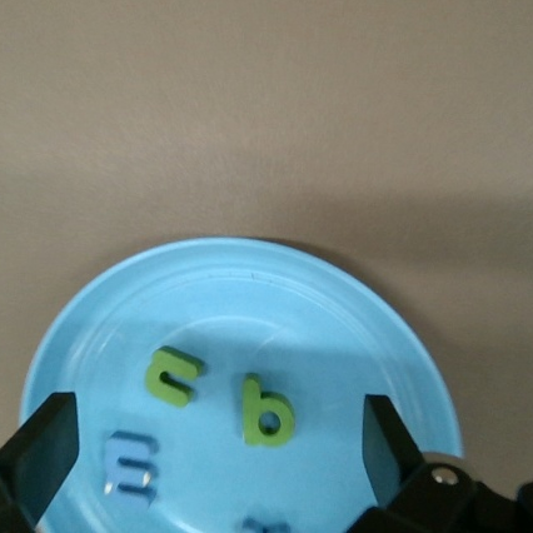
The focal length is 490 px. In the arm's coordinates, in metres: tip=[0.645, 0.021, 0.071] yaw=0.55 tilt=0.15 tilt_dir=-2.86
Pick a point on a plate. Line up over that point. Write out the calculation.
Plate: pixel (220, 288)
Going straight down, the gripper lands at: (250, 361)
Error right in the image ≈ -0.012 m
Error up in the image ≈ 0.036 m
Image right, in the arm's axes = (cos(yaw), sin(yaw)) = (cos(0.55), sin(0.55)) = (0.853, 0.523)
Image up, in the arm's axes = (-sin(yaw), cos(yaw)) = (-0.523, 0.853)
Move = error right × image right + error up × image up = -0.012 × (0.853, 0.523) + 0.036 × (-0.523, 0.853) = (-0.029, 0.024) m
New position = tip + move = (0.645, 0.021) + (-0.029, 0.024) = (0.616, 0.045) m
Distance to move = √((-0.029)² + 0.024²) = 0.038 m
Lined up already (within 0.02 m)? 0.038 ≥ 0.02, so no
